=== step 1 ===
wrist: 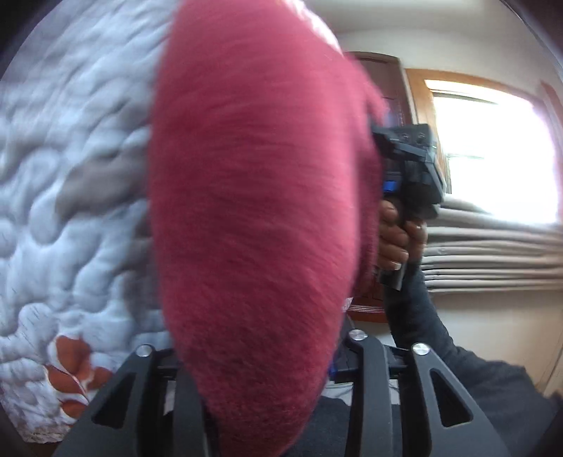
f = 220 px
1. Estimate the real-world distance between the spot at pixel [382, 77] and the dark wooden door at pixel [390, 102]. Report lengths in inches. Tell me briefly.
Roughly 10 inches in a straight line.
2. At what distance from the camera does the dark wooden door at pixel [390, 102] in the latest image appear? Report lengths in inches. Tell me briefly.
The dark wooden door at pixel [390, 102] in the latest image sits about 43 inches away.
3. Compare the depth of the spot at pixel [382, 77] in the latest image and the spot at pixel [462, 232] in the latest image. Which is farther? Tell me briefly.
It's the spot at pixel [382, 77] in the latest image.
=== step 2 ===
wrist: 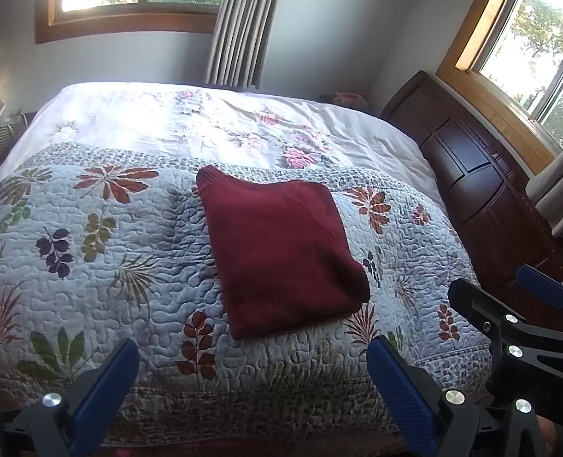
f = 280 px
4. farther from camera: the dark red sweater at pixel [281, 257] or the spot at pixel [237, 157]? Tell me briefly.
It's the spot at pixel [237, 157].
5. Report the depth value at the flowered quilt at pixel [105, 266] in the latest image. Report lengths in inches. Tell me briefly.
I'd estimate 15 inches.
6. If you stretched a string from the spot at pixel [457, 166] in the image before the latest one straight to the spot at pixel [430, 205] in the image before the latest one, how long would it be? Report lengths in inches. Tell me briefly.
Just about 55 inches.
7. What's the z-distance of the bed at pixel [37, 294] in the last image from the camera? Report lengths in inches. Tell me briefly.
12 inches, roughly.
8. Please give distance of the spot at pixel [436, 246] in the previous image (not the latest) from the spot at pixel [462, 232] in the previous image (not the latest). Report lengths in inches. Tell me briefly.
Around 7 inches.
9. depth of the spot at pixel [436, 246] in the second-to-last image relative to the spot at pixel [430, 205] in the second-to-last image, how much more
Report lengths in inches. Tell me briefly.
The spot at pixel [436, 246] in the second-to-last image sits 28 inches further back.
